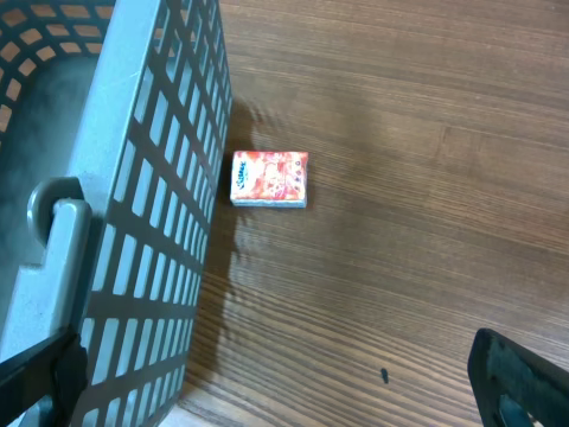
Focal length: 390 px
Horizontally, the grey plastic lattice basket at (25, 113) is offset from the gripper to the left.
To be in line with the small red box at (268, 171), the fingertips should slide 0.9 cm left.
The small red box lies ahead of the gripper tips, along the gripper axis, by 28.1 cm.
Relative to the camera, the grey plastic lattice basket sits at a depth of 40.4 cm.
